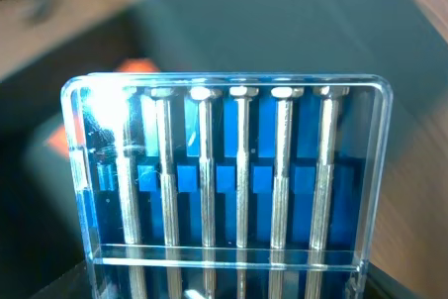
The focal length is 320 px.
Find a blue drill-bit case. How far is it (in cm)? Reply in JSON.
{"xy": [110, 105], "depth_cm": 7.8}
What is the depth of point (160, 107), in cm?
7.7
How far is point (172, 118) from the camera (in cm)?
7.8
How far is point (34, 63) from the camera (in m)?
0.205
